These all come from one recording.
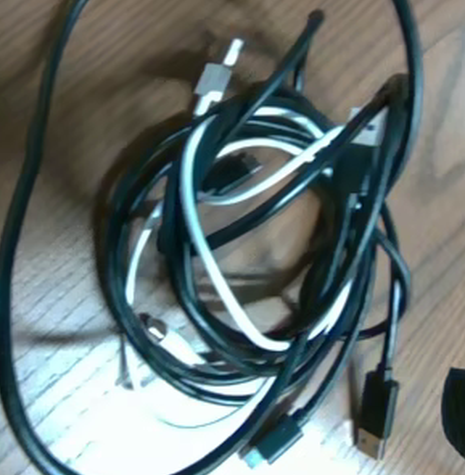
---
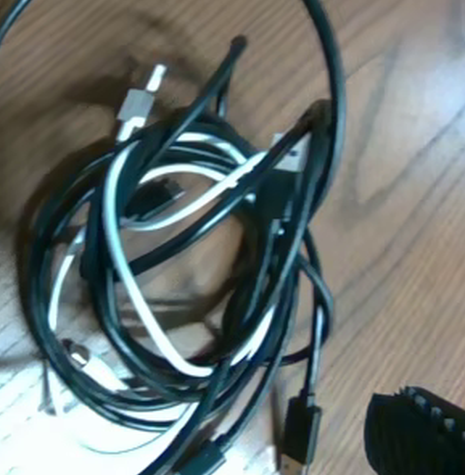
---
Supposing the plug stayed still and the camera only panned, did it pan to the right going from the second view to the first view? No.
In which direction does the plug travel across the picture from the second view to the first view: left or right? Right.
